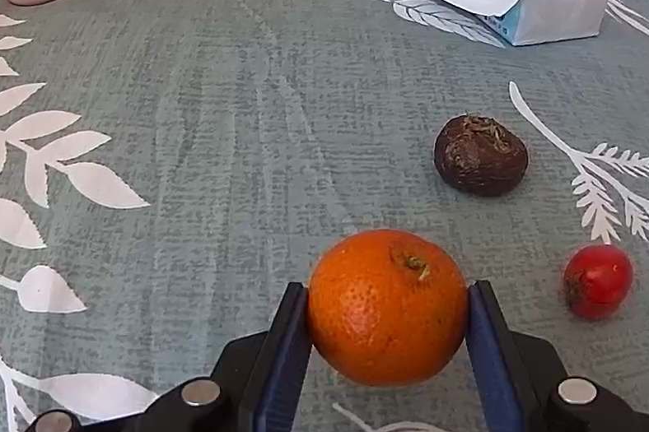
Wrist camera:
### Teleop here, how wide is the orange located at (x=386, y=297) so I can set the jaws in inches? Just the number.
1.4

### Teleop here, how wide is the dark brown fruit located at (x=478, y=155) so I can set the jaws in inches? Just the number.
1.6

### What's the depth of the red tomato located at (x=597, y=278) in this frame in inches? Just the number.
6.4

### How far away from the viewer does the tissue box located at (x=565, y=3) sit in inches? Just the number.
11.9

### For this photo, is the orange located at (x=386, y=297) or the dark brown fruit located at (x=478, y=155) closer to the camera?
orange

